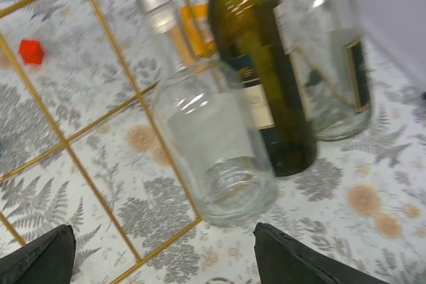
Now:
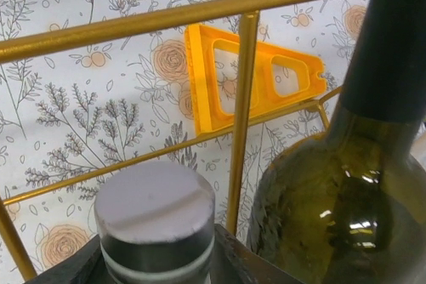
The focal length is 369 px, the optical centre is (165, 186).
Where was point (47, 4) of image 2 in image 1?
[91, 30]
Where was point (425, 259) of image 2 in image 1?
[276, 1]
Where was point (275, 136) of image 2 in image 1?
hidden
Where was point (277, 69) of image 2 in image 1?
hidden
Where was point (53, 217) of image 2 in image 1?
[128, 124]
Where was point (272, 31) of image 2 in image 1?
out of view
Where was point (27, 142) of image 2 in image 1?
[102, 94]
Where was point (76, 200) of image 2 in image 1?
[138, 112]
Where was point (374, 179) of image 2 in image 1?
out of view
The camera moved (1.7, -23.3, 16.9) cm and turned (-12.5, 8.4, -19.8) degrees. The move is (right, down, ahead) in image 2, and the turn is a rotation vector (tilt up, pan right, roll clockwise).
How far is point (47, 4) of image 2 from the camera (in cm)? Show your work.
Same point in image 1: (91, 30)
Lens distortion: small
Corrected for the turn = (91, 30) rotated by (12.5, -8.4, 19.8) degrees = (103, -112)
Shift in y = -112 - 4 = -116 px
Pixels from centre = -112 - 186 = -298 px
Depth = (focal length × move down - pixels from centre × move ahead) / shift = (369 × (-23.3) - (-298) × 16.9) / (-116) = (-8597.7 - (-5036.2)) / (-116) = -3561.5 / (-116) = 30.7 cm
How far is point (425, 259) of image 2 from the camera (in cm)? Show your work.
Same point in image 1: (276, 1)
Lens distortion: small
Corrected for the turn = (276, 1) rotated by (12.5, -8.4, 19.8) degrees = (305, -53)
Shift in y = -53 - 259 = -312 px
Pixels from centre = -53 - 186 = -239 px
Depth = (focal length × move down - pixels from centre × move ahead) / shift = (369 × (-23.3) - (-239) × 16.9) / (-312) = (-8597.7 - (-4039.1)) / (-312) = -4558.6 / (-312) = 14.6 cm
